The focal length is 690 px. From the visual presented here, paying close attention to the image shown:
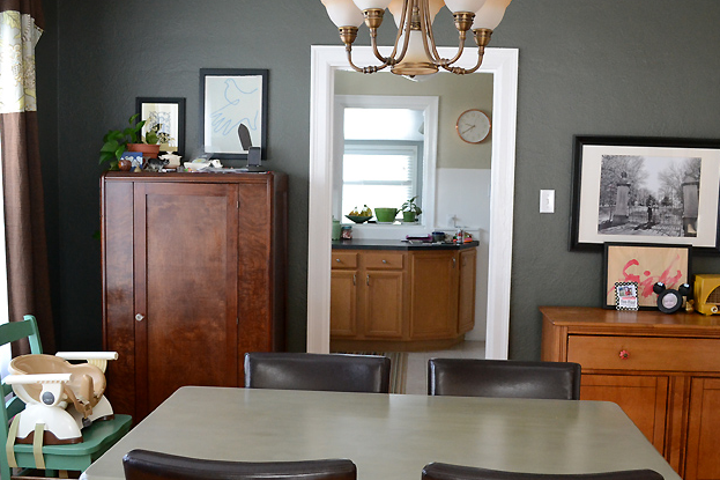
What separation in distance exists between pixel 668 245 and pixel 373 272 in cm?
243

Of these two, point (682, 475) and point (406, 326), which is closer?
point (682, 475)

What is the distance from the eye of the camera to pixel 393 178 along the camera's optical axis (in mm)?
6251

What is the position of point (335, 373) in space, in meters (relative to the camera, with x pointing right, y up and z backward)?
(-0.08, -0.45, -2.36)

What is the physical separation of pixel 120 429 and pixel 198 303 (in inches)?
25.7

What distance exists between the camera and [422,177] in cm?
617

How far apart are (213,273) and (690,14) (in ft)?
8.75

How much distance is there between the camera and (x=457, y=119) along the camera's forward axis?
5895 mm

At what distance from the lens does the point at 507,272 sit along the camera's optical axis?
3.53 metres

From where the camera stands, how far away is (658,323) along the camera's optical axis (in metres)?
3.07

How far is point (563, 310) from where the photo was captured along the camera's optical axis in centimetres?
340

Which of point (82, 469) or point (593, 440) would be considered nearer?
point (593, 440)

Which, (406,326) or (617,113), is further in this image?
(406,326)

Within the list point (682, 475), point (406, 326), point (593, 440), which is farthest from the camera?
point (406, 326)

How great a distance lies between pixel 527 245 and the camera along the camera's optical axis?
3.53 meters

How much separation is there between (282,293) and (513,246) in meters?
1.21

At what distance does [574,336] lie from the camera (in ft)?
10.2

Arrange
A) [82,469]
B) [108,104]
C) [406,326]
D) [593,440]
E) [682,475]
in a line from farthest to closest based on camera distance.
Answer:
[406,326], [108,104], [682,475], [82,469], [593,440]

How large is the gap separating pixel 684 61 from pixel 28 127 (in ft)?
10.4

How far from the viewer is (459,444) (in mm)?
1785

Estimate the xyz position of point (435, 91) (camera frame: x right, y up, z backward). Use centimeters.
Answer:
(64, 127, -588)

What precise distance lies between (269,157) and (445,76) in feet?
8.78

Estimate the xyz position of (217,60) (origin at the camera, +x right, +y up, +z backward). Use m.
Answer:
(-0.73, 0.92, -3.58)
